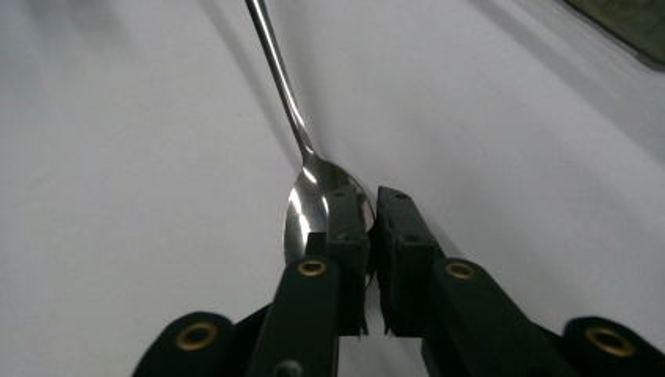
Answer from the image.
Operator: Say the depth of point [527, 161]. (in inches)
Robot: I'd estimate 4.9 in.
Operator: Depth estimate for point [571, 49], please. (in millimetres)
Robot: Around 141 mm.
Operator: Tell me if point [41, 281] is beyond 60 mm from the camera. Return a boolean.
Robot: True
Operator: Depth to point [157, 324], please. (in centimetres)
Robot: Close to 11.5 cm.
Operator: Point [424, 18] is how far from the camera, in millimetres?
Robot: The camera is 156 mm from point [424, 18].
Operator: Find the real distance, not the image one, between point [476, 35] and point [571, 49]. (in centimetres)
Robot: I get 3.9 cm.
